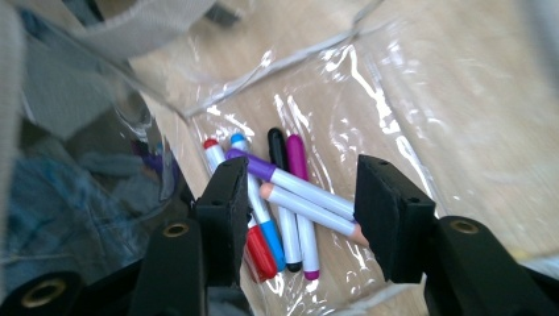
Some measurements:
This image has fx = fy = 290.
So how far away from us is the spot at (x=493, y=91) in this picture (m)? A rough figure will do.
The camera is 0.28m from the spot at (x=493, y=91).
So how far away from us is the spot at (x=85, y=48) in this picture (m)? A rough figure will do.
The camera is 0.13m from the spot at (x=85, y=48).
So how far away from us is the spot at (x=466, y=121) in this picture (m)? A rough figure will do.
The camera is 0.28m from the spot at (x=466, y=121).
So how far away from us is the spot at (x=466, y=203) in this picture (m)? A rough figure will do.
The camera is 0.27m from the spot at (x=466, y=203).
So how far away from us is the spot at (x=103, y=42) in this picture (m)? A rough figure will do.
The camera is 0.13m from the spot at (x=103, y=42).
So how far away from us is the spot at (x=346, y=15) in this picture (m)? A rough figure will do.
The camera is 0.30m from the spot at (x=346, y=15).
